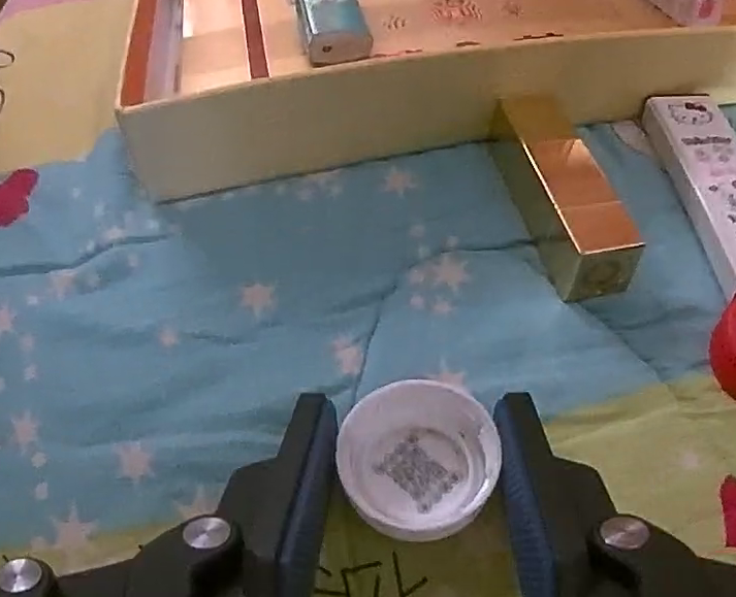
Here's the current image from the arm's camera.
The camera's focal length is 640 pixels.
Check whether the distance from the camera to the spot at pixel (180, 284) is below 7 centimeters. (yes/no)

no

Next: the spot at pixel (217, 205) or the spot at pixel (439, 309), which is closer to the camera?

spot at pixel (439, 309)

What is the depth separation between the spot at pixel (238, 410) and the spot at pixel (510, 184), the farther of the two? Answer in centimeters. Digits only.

3.6

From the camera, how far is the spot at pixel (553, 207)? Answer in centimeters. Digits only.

14.5

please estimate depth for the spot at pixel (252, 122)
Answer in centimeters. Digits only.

15.9

